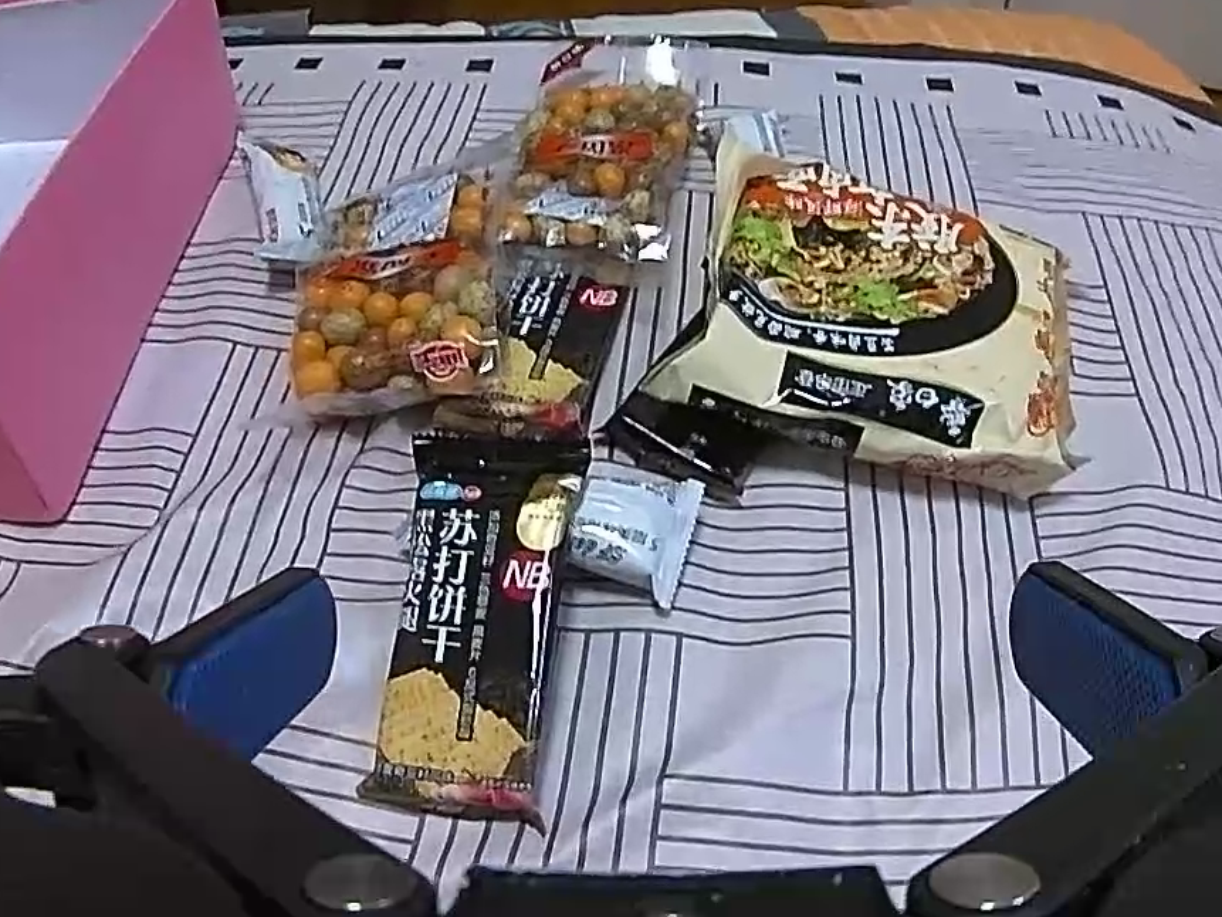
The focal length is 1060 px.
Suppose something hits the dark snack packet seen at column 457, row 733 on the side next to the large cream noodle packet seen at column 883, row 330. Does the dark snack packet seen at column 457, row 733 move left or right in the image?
Left.
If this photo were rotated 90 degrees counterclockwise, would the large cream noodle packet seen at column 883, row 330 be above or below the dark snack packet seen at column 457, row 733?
Above.
